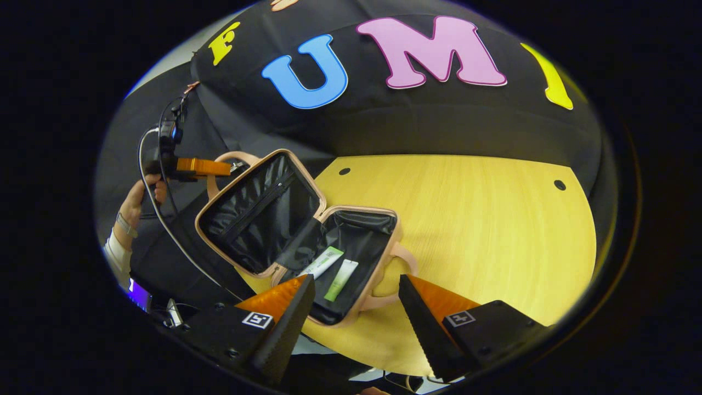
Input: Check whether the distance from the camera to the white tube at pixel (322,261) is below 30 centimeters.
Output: No
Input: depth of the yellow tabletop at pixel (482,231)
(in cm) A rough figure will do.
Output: 34 centimeters
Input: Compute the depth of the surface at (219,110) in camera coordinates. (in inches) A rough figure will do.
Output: 22 inches
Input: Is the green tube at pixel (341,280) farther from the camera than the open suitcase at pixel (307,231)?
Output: No
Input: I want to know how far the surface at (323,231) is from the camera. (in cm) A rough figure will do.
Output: 46 centimeters
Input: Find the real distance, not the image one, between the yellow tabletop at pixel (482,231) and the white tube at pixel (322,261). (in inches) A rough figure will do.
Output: 16 inches
